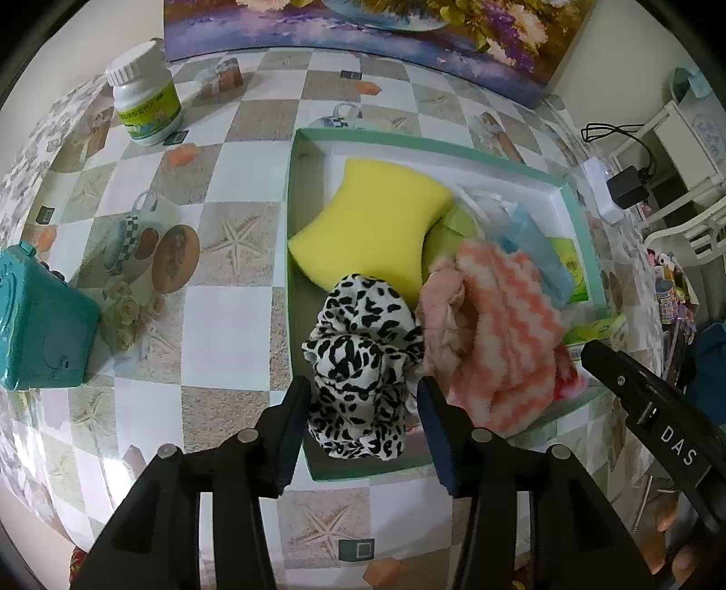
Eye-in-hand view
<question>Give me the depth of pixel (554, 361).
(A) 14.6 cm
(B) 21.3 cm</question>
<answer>(A) 14.6 cm</answer>
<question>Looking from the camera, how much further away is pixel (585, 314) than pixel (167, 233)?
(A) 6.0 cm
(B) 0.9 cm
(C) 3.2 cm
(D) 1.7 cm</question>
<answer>(A) 6.0 cm</answer>
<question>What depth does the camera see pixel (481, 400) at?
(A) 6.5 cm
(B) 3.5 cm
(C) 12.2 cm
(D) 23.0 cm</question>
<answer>(C) 12.2 cm</answer>
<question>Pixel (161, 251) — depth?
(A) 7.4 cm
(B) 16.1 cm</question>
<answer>(B) 16.1 cm</answer>
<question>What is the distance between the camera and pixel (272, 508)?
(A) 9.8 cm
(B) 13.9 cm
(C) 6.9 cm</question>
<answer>(B) 13.9 cm</answer>
